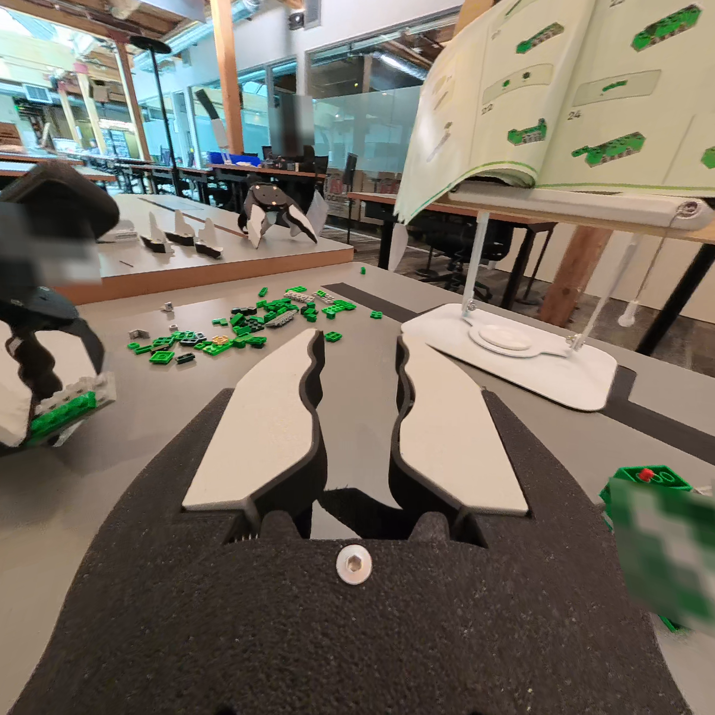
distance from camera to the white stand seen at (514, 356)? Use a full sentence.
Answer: The distance from the camera to the white stand seen at (514, 356) is 0.340 metres.
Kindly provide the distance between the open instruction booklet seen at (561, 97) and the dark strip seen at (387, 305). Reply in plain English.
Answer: Straight-line distance, the open instruction booklet seen at (561, 97) to the dark strip seen at (387, 305): 0.283 metres.
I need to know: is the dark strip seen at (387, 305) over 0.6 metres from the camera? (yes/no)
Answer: No.
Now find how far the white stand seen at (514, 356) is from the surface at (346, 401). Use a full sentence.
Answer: Measured in 3D, the distance from the surface at (346, 401) to the white stand seen at (514, 356) is 0.208 metres.
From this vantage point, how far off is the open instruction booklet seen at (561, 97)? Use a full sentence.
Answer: The open instruction booklet seen at (561, 97) lies at roughly 0.254 metres from the camera.
